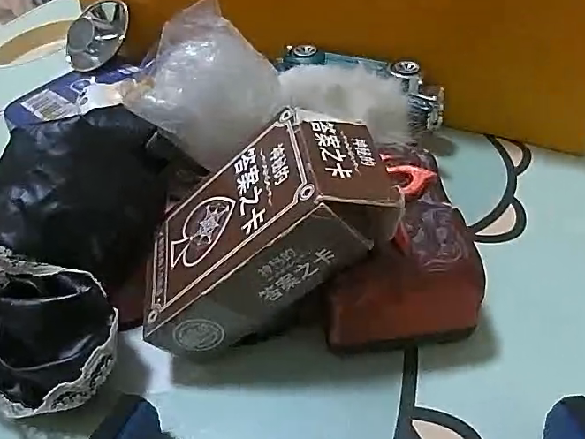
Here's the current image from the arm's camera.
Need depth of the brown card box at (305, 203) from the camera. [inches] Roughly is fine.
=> 4 in
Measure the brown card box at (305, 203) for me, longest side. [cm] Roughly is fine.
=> 7 cm
